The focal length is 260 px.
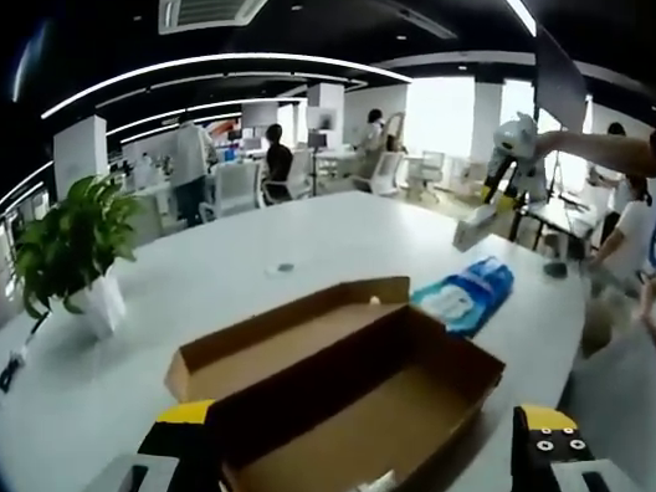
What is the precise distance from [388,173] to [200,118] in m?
5.707

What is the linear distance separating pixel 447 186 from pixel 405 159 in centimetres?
95.8

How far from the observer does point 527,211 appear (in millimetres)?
791

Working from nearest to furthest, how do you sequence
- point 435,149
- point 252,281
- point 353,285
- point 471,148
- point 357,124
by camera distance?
1. point 353,285
2. point 252,281
3. point 471,148
4. point 435,149
5. point 357,124

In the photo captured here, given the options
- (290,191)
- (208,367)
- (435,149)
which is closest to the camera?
(208,367)

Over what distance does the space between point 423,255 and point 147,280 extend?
30.49 inches

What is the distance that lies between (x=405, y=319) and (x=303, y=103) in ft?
22.437

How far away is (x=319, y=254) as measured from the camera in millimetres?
687

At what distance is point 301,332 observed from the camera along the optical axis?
1.176 ft

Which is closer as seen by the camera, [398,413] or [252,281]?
[398,413]

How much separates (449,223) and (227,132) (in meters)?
6.914

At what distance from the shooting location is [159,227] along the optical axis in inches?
111.43

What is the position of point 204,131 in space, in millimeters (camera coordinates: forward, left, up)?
(2393, 1343, 1251)

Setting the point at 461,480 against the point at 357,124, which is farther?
the point at 357,124

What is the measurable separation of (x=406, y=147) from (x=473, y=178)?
5.326 feet

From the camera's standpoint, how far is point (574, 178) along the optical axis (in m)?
2.568

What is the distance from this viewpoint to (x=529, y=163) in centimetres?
35.5

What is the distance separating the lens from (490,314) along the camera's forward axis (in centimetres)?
42.0

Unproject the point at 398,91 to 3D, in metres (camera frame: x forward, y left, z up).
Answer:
(4.910, -1.368, 3.466)

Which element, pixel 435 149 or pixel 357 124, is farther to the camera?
pixel 357 124

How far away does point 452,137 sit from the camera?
4.258m

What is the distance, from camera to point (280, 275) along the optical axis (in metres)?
0.596

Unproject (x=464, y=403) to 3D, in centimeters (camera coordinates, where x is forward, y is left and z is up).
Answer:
(25.7, -17.0, -19.8)
